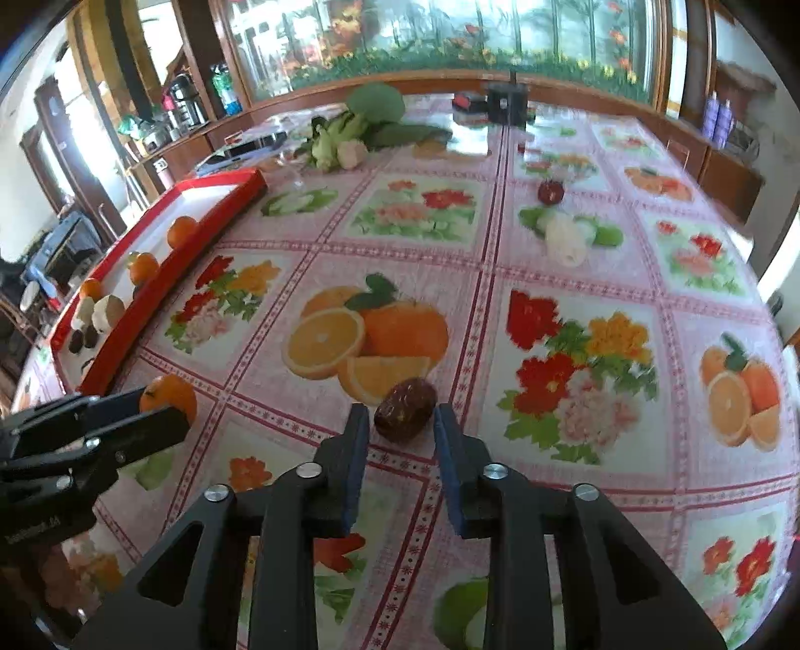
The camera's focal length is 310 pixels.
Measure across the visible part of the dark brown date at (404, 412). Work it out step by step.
Physical size ≈ 3.0 cm
Edges: (386, 438), (427, 381)
Apparent size = √((427 − 386)² + (438 − 381)²) = 70 px
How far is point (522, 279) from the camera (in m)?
0.17
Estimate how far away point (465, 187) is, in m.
0.24
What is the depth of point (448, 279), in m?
0.18
